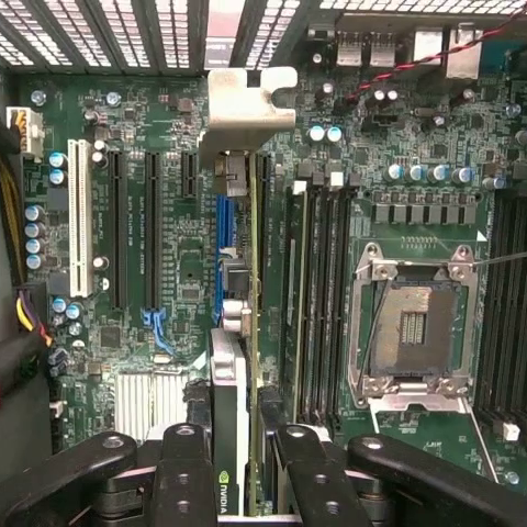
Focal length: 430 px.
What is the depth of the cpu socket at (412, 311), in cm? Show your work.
Actual size ≈ 8.2 cm
Edges: (410, 395), (414, 260)
Size in the image = √((414 - 410)² + (395 - 260)²) = 135 px
Depth = focal length · actual size / size in the image = 430 · 8.2 / 135 = 26.1 cm
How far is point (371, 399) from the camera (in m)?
0.257
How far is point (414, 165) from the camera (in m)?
0.250
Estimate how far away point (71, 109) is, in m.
0.241
